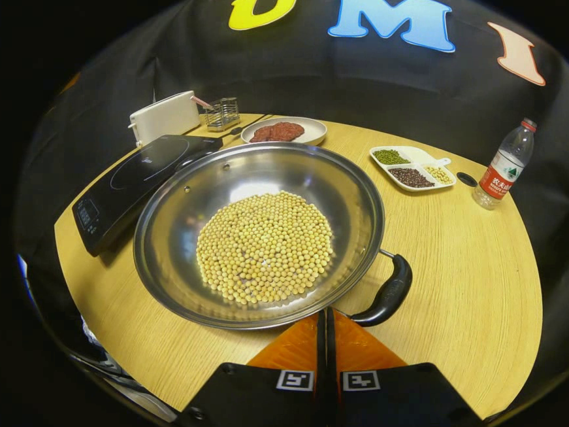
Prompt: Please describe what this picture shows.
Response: A wide-angle view from above a gripper shows a wooden table holding a large metal pan of pale yellow beans, a black cooktop, a white appliance, a plate of reddish food, a divided dish and a plastic bottle, with colourful letters on a dark backdrop.

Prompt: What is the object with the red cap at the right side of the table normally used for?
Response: It is normally used for holding drinking water.

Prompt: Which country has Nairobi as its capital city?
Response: Kenya

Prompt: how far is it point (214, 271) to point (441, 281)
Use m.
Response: 0.270

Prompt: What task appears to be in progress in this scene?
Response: Handling or preparing food ingredients

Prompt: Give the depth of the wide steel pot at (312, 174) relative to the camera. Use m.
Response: 0.282

